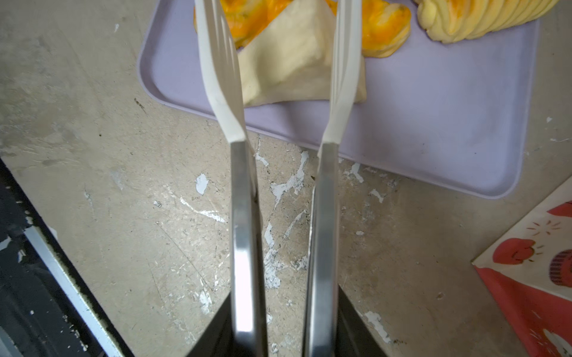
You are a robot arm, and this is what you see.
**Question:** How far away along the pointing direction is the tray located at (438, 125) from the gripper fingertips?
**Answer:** 14.9 centimeters.

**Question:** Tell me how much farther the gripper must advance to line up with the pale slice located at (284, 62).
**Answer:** 10.1 centimeters.

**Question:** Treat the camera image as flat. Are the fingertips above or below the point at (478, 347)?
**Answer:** Above.

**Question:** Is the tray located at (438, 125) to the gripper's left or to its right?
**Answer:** Right.

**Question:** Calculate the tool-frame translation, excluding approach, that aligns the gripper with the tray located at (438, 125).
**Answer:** Right 15.9 centimeters, then up 4.0 centimeters.

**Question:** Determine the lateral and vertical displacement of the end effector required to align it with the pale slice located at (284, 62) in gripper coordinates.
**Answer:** Left 0.1 centimeters, then up 9.3 centimeters.

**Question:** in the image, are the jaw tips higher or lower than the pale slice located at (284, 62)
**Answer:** Lower.

